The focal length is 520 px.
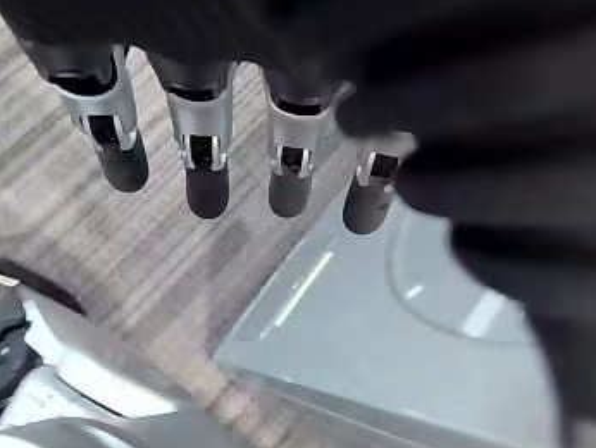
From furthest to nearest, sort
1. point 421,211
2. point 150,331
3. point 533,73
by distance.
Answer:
point 150,331 > point 421,211 > point 533,73

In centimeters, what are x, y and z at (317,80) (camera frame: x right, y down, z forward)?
(0.3, -2.1, 7.9)

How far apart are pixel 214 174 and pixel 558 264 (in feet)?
0.447

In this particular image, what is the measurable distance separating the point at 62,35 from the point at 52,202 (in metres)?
0.510

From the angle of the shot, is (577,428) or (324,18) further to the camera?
(577,428)

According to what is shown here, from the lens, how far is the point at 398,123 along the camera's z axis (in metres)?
0.064

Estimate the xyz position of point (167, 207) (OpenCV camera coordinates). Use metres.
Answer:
(-0.145, -0.017, 0.595)

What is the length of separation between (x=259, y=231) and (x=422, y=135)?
22.63 inches

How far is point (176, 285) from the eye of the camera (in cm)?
58.9

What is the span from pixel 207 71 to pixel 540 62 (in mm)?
96

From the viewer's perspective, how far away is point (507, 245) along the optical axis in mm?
65

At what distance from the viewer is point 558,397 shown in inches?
3.24

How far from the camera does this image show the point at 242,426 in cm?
60.2

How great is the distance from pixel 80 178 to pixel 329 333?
325 millimetres

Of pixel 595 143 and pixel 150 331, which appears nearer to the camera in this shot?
pixel 595 143

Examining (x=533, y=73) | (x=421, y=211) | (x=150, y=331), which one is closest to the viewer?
(x=533, y=73)

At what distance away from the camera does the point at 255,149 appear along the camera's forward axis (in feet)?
2.116

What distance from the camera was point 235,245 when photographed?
621 millimetres

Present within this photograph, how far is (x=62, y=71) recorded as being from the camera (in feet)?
0.400

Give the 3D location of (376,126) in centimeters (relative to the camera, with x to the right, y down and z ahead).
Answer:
(1.0, -1.2, 6.7)

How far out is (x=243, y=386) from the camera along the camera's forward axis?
0.607 m

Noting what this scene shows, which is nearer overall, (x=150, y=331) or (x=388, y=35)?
(x=388, y=35)
